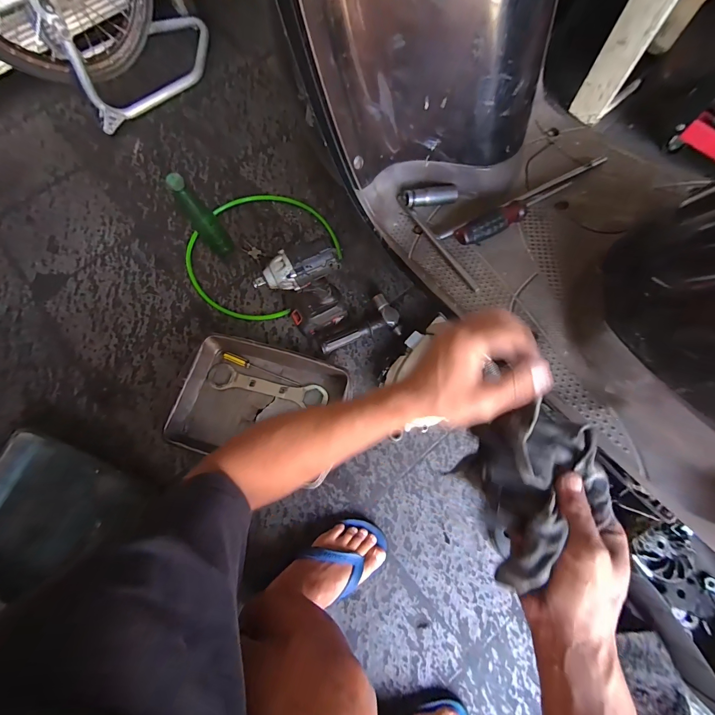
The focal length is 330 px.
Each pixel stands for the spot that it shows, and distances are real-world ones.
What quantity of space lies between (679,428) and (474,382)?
19.2cm

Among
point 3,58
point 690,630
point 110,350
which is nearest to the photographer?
point 690,630

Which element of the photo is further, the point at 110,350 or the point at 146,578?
the point at 110,350

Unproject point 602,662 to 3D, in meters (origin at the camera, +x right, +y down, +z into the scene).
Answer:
(0.174, 0.216, 0.231)

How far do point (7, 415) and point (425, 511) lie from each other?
94.3 centimetres

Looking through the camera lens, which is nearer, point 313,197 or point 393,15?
point 393,15

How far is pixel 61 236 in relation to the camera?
2.705ft

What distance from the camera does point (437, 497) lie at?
0.632m

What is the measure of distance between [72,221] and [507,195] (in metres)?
1.027

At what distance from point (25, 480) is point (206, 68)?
1186 mm

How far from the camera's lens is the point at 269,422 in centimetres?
35.5

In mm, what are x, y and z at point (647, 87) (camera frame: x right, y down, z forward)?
(764, -712, 859)

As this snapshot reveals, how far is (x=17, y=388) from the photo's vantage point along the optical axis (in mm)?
743

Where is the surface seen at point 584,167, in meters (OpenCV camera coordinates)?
(0.337, -0.282, 0.484)

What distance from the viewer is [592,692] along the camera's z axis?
0.746ft

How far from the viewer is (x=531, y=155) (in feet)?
1.676

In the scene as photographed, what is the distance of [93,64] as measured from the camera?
90.0cm

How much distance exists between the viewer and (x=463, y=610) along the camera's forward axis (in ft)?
1.889

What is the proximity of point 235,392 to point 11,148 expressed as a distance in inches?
38.17

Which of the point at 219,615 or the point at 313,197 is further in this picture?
the point at 313,197

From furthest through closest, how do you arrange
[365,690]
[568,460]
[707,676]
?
[707,676] > [568,460] > [365,690]

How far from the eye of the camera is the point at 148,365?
731mm

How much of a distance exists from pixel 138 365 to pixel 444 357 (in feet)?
2.382
